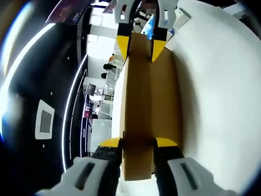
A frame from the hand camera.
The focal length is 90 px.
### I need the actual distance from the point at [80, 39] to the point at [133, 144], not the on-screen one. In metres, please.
5.122 metres

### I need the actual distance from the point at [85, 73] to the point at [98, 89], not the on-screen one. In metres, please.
2.618 metres

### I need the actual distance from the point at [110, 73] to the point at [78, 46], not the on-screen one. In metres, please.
2.537 metres

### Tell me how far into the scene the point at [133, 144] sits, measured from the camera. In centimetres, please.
10.4 centimetres

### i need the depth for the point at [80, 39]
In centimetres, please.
334.8 centimetres

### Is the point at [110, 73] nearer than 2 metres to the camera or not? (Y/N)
N

